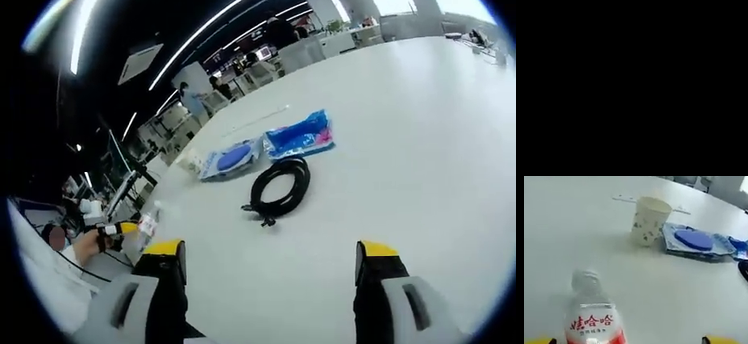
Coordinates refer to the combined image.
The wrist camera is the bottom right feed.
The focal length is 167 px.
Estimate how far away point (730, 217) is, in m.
0.778
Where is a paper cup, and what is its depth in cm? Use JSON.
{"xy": [649, 221], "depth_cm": 28.0}
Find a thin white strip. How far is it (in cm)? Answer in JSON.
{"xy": [628, 199], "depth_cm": 50.3}
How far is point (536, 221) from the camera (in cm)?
29.8
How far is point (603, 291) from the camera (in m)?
0.217
